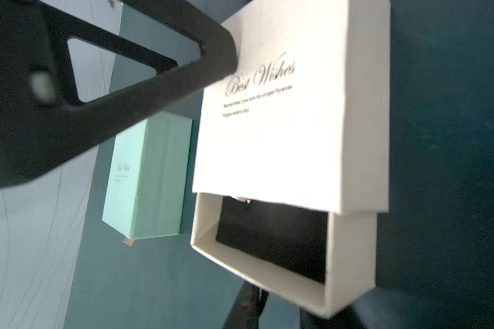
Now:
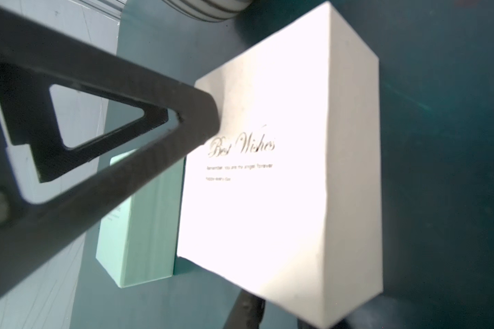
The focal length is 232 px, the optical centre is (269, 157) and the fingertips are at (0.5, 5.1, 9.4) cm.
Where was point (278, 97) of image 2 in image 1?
[298, 27]
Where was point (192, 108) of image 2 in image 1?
[214, 40]
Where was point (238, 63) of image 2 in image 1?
[257, 4]
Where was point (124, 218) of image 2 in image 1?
[134, 176]
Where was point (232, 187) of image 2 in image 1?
[250, 117]
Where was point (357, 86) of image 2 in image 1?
[371, 20]
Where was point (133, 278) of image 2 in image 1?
[142, 232]
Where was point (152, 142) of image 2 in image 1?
[178, 71]
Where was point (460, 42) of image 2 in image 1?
out of view
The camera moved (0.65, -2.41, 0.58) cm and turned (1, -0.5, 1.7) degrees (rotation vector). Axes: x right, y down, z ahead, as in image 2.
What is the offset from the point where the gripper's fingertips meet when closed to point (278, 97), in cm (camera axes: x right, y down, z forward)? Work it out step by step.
Match in image 1: (298, 27)
Lens distortion: small
With the camera's turn undone = (298, 27) rotated by (-1, 0.5, -1.7) degrees = (296, 31)
Disparity in y = 31 − 97 = -66 px
Pixels from centre = 31 − 157 = -126 px
Depth = (focal length × move down − pixels from centre × move ahead) ÷ disparity = (232 × (-2.41) − (-126) × 0.58) ÷ (-66) = (-559.12 − (-73.08)) ÷ (-66) = -486.04 ÷ (-66) = 7.4 cm
Right of the camera = (x − centre x) × depth ÷ focal length = (278 − 269) × 7.4 ÷ 232 = 0.3 cm
Down from the camera = (y − centre y) × depth ÷ focal length = (97 − 157) × 7.4 ÷ 232 = -1.9 cm
From the fingertips = (right, down, depth) − fingertips = (0.3, -1.9, 7.4) − (0.5, 5.1, 9.4) = (-0.2, -7.0, -2.0) cm
Between the fingers? no
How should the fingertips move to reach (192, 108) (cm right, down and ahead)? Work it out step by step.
Match in image 1: (214, 40)
Lens distortion: small
With the camera's turn undone = (214, 40) rotated by (-1, 0.5, -1.7) degrees = (213, 47)
Disparity in y = 47 − 108 = -61 px
Pixels from centre = 47 − 157 = -110 px
Depth = (focal length × move down − pixels from centre × move ahead) ÷ disparity = (232 × (-2.41) − (-110) × 0.58) ÷ (-61) = (-559.12 − (-63.8)) ÷ (-61) = -495.32 ÷ (-61) = 8.1 cm
Right of the camera = (x − centre x) × depth ÷ focal length = (192 − 269) × 8.1 ÷ 232 = -2.7 cm
Down from the camera = (y − centre y) × depth ÷ focal length = (108 − 157) × 8.1 ÷ 232 = -1.7 cm
From the fingertips = (right, down, depth) − fingertips = (-2.7, -1.7, 8.1) − (0.5, 5.1, 9.4) = (-3.2, -6.8, -1.3) cm
Between the fingers? no
